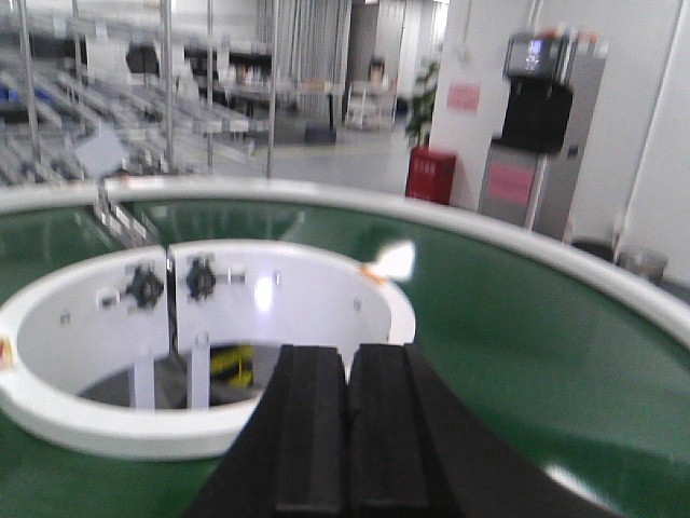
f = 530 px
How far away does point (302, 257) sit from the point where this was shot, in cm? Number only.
109.2
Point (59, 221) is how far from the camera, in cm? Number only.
125.5
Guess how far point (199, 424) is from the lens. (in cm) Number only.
59.8
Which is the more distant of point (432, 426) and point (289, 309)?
point (289, 309)
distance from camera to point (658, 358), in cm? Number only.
89.2
